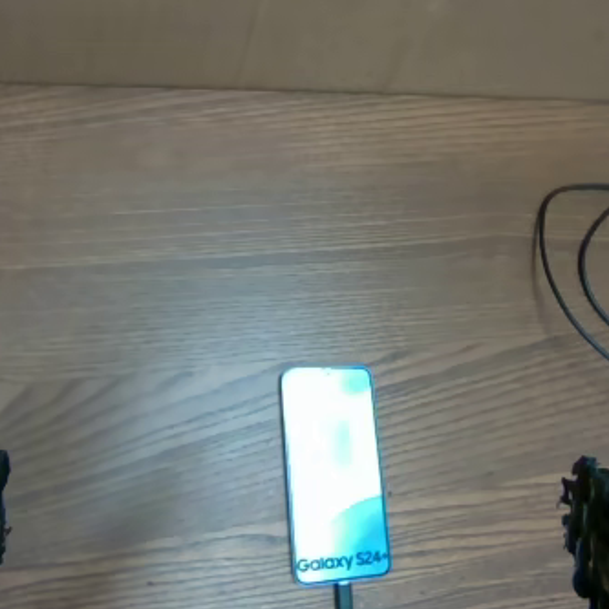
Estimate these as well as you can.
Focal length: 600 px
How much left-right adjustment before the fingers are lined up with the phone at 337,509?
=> right: 34 mm
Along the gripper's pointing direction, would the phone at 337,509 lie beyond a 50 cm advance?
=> no
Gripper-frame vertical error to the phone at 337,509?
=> down: 280 mm
